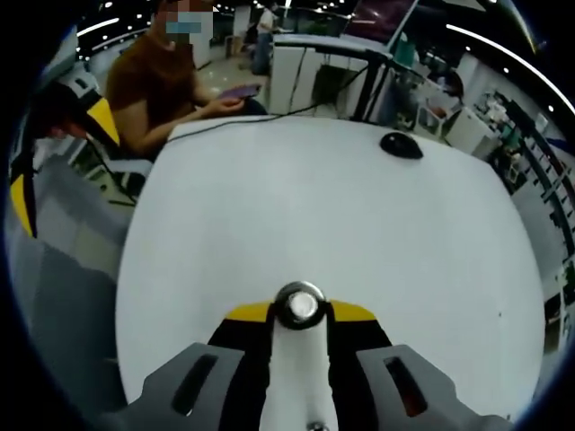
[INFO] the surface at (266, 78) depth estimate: 249.6 centimeters
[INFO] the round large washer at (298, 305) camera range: 11.8 centimeters
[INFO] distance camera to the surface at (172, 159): 26.3 centimeters
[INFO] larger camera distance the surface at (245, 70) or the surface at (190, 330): The surface at (245, 70)
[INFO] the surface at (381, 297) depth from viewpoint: 18.1 centimeters
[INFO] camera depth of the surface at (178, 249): 18.7 centimeters
